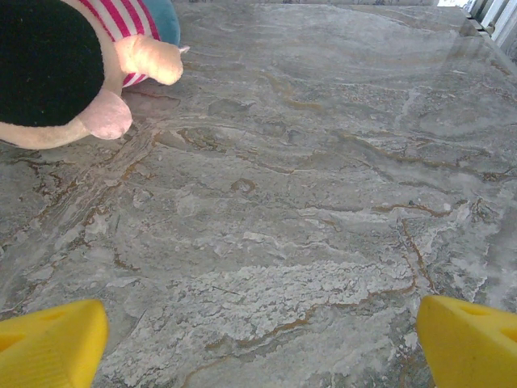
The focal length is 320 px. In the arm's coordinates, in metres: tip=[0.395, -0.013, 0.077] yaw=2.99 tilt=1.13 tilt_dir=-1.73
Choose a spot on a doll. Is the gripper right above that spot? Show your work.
Doll: at (138, 56)
Where the gripper would land: (262, 360)
Gap right in the image: about -0.083 m
Gap up in the image: about 0.177 m
Image right, in the arm's axes = (cos(yaw), sin(yaw)) = (cos(2.99), sin(2.99)) = (-0.989, 0.151)
Image up, in the arm's axes = (-sin(yaw), cos(yaw)) = (-0.151, -0.989)
Move = gap right * image right + gap up * image up = -0.083 * (-0.989, 0.151) + 0.177 * (-0.151, -0.989) = (0.055, -0.188) m
New position = tip + move = (0.395, -0.013) + (0.055, -0.188) = (0.450, -0.201) m
Length of the move = sqrt(0.055^2 + (-0.188)^2) = 0.196 m
Lined up (within 0.02 m)? 0.196 >= 0.02, so no
